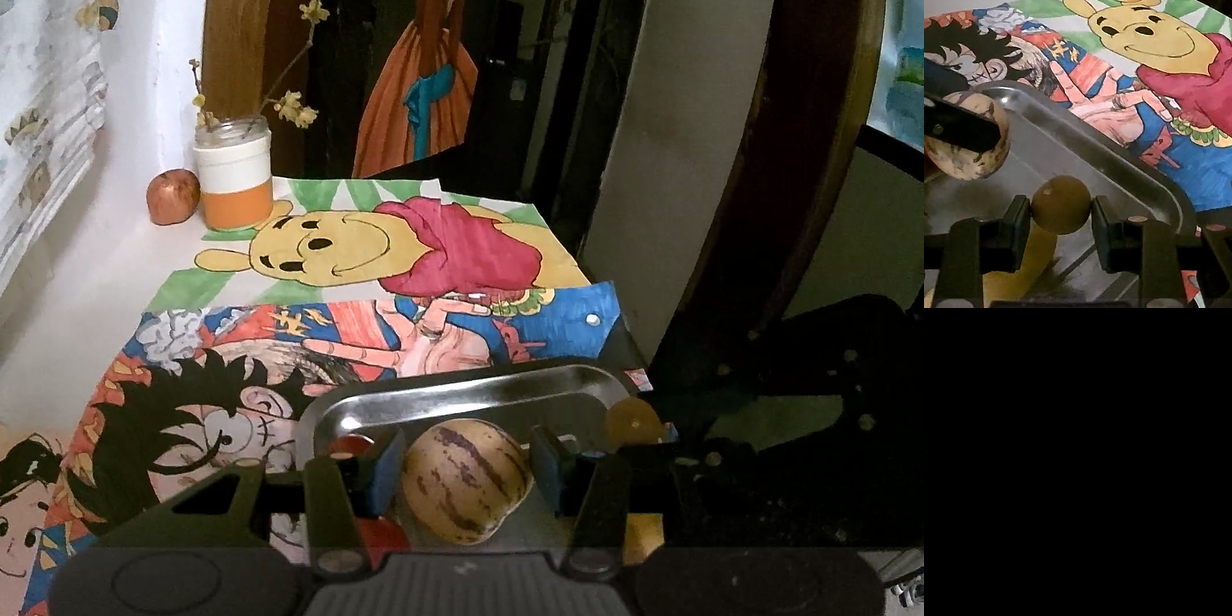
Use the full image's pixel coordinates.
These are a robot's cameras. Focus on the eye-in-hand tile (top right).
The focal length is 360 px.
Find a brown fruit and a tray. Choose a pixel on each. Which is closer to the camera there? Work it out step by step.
Brown fruit: pixel (1061, 205), depth ≈ 14.1 cm
Tray: pixel (1104, 167), depth ≈ 25.8 cm
Depths: 14.1 < 25.8
Closer: brown fruit
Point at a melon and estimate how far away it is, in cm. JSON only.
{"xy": [979, 157], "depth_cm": 19.2}
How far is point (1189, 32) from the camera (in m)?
0.451
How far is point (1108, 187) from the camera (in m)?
0.247
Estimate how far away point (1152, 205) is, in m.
0.235
